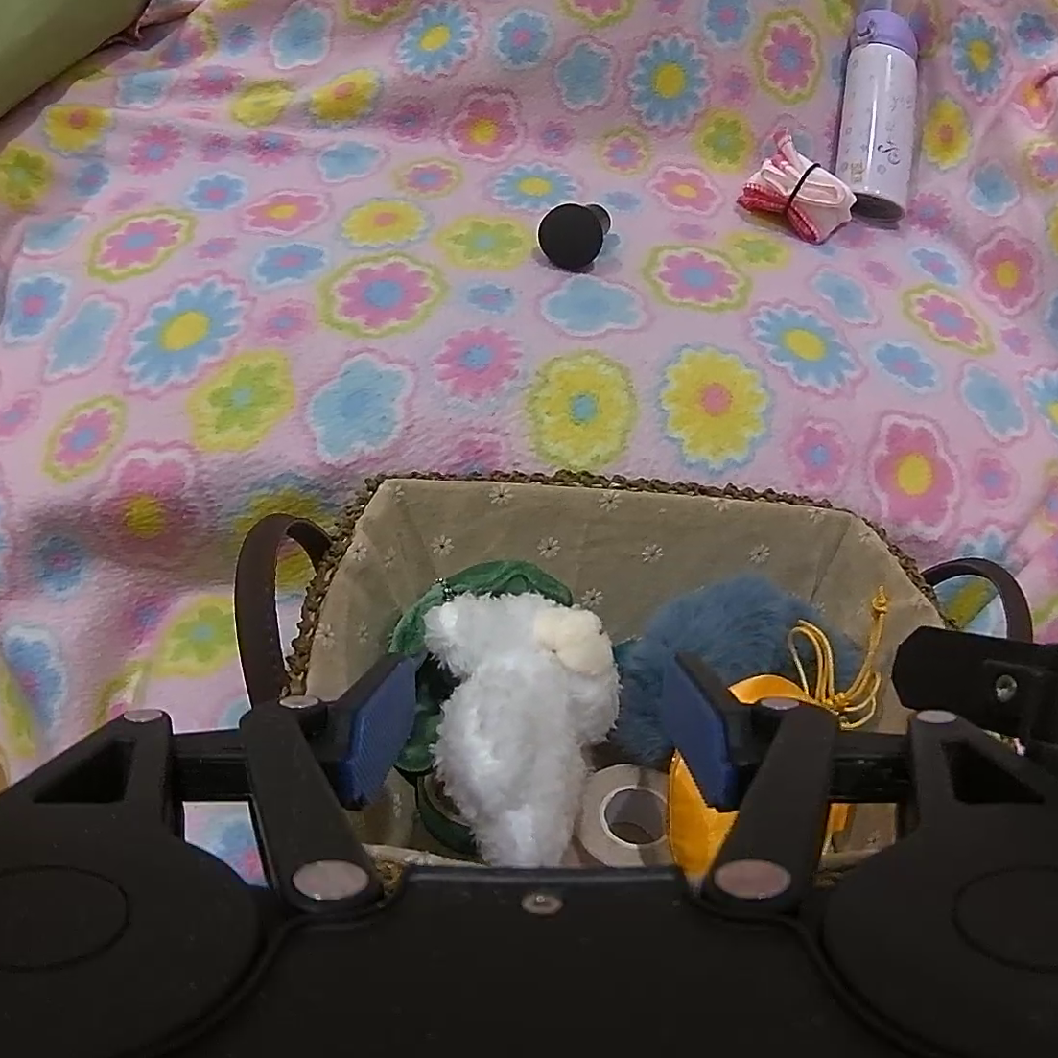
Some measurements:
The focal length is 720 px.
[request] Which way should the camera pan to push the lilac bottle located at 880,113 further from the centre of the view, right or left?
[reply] Left
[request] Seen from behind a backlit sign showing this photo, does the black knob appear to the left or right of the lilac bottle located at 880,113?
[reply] Right
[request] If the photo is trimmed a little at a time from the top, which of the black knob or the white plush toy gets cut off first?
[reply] The black knob
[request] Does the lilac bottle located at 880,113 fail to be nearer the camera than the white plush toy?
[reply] Yes
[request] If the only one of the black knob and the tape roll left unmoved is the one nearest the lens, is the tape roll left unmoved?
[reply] Yes
